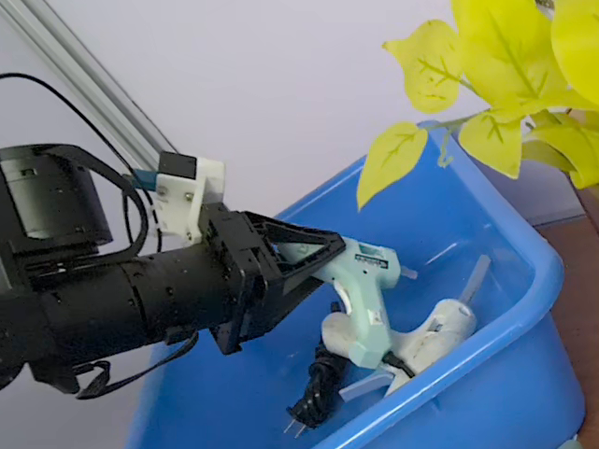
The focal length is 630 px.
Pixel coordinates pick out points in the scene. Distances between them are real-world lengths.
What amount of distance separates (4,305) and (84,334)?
0.138ft

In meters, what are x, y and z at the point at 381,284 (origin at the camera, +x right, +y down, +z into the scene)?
(0.071, 0.048, 0.574)

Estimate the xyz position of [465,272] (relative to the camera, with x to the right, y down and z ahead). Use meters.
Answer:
(0.165, 0.042, 0.642)

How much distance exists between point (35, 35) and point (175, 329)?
0.470 metres

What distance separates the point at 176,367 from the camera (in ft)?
1.977

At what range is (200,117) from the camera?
0.844 meters

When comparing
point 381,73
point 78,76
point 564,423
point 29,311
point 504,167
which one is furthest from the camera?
point 78,76

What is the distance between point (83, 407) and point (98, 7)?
39.4cm

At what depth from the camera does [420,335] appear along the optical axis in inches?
21.16

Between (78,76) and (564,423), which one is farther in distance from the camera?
(78,76)

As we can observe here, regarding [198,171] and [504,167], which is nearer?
[504,167]

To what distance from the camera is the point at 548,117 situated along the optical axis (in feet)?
0.867

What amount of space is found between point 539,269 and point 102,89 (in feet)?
2.126

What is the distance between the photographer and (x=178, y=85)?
0.832m

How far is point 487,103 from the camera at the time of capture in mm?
315

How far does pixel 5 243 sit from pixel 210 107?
0.385m

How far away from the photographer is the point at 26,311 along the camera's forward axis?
456 millimetres

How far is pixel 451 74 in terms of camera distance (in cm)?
33.0

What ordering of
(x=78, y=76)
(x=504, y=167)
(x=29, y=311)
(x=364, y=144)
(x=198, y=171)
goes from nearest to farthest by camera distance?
(x=504, y=167) → (x=29, y=311) → (x=198, y=171) → (x=364, y=144) → (x=78, y=76)

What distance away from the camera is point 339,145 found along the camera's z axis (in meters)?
0.745

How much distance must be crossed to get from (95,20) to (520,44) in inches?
24.82

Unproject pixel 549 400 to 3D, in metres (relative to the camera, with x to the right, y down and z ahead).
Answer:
(0.150, 0.103, 0.369)
